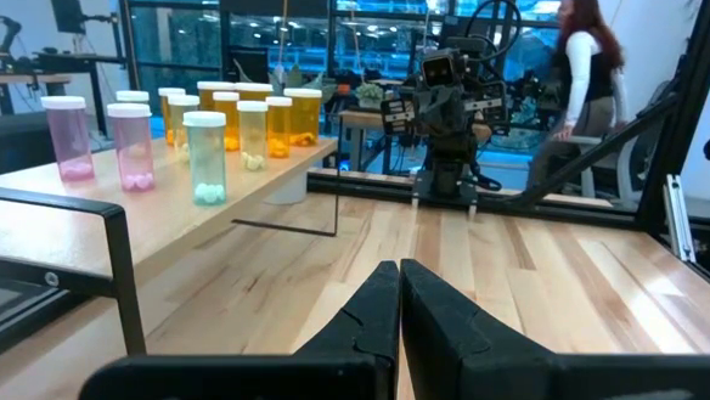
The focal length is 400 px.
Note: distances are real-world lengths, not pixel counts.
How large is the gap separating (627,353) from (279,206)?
21.18 inches

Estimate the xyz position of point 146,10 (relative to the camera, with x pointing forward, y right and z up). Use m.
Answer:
(3.972, -2.080, 1.892)

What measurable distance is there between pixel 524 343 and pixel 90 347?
396 mm

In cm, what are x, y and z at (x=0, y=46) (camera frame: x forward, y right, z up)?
(329.0, -291.3, 125.9)

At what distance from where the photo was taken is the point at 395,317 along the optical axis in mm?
72

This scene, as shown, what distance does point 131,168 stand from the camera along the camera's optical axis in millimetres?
292

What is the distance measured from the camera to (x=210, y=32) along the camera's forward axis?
3924 mm

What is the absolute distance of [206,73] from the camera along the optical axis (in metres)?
4.044

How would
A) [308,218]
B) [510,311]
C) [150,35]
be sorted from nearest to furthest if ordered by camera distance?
[510,311]
[308,218]
[150,35]

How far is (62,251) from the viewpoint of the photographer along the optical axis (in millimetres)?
200

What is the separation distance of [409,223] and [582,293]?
27.8cm

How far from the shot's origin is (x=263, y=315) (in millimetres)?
399

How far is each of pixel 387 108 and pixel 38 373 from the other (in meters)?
0.515

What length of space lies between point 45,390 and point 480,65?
25.31 inches

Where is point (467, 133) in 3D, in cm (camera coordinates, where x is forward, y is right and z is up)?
(68.8, 19.7, 11.7)

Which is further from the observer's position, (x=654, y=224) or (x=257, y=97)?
(x=654, y=224)

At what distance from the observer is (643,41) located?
3.082 metres

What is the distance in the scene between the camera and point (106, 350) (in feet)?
1.113

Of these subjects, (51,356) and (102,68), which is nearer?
(51,356)

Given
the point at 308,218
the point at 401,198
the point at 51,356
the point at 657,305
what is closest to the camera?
the point at 51,356

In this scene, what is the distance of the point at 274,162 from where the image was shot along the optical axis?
1.320 feet

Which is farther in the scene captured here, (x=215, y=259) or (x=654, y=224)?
(x=654, y=224)

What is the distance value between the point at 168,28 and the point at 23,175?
171.22 inches
